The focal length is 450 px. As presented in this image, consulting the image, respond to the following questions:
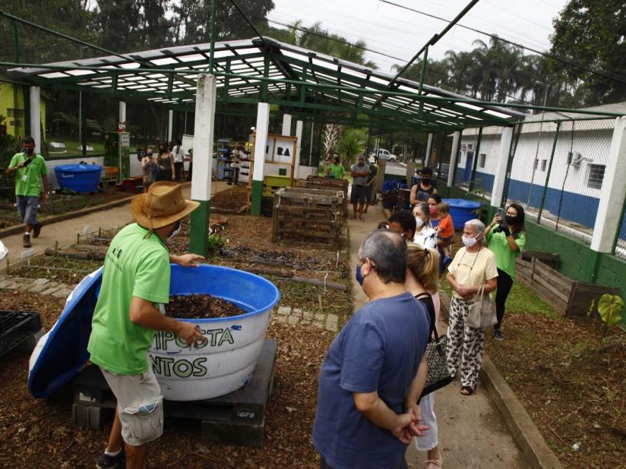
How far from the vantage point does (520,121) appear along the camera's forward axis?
11.1m

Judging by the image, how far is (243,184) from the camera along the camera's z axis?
21.3 metres

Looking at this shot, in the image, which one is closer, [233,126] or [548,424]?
[548,424]

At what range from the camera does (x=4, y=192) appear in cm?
1142

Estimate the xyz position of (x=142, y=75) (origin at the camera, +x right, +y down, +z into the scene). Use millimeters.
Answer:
(-5086, -4743, 13478)

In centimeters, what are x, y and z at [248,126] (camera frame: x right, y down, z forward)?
(-443, -737, 3082)

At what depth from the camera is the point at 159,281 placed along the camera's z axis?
93.8 inches

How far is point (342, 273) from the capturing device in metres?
7.85

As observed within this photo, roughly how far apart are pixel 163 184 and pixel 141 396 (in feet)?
4.14

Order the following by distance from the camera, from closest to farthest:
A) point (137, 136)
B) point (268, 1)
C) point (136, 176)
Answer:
point (136, 176) → point (137, 136) → point (268, 1)

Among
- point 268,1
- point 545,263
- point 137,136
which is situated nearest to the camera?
point 545,263

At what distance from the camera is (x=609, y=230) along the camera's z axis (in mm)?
6801

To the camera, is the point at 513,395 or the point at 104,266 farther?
the point at 513,395

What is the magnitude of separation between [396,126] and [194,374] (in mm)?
16749

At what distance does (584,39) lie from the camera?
24.8 metres

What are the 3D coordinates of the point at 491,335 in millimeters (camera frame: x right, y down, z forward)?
(2296, 1298, 5850)

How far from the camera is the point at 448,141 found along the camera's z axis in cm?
2937

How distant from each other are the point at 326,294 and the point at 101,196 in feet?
33.2

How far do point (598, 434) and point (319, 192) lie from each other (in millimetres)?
8309

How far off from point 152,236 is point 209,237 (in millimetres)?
5806

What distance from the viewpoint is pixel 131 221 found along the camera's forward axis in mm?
10981

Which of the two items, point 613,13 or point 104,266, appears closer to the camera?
point 104,266

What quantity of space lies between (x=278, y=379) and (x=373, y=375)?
2647 millimetres
